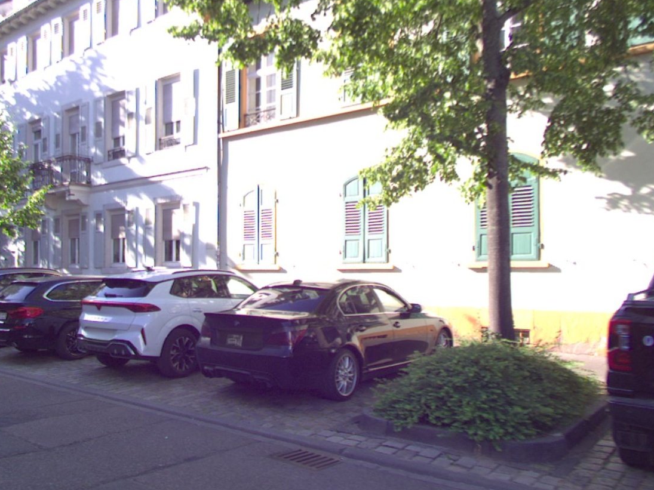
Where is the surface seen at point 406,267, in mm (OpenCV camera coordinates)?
(1676, 484, 13171)

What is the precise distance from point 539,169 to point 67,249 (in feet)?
57.9

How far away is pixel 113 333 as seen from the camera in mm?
8167

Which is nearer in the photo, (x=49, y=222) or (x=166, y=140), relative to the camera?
(x=166, y=140)

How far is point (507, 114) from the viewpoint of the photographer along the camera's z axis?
7252 mm

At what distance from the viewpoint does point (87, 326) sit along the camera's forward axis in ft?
27.9

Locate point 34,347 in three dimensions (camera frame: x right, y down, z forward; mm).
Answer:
(-4908, 1667, 9463)

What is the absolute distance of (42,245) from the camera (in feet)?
70.5

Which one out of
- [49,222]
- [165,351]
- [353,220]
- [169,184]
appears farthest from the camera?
[49,222]

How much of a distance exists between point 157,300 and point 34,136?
18.0 metres

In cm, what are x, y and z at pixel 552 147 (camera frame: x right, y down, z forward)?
(296, -126, 844)

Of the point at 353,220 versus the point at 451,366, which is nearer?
the point at 451,366

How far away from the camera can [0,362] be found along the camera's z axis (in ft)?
31.9

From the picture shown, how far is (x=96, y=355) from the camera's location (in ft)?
30.0

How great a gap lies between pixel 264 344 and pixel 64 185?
15217 millimetres

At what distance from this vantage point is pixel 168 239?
17.9 m

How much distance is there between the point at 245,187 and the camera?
15817mm

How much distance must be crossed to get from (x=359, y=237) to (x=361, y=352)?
21.4ft

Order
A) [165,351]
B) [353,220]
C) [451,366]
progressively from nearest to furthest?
[165,351], [451,366], [353,220]

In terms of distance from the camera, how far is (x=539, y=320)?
11.6 meters

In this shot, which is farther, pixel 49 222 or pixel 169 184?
pixel 49 222

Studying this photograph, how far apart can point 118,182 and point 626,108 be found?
14999 mm

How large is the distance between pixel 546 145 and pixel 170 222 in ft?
39.7
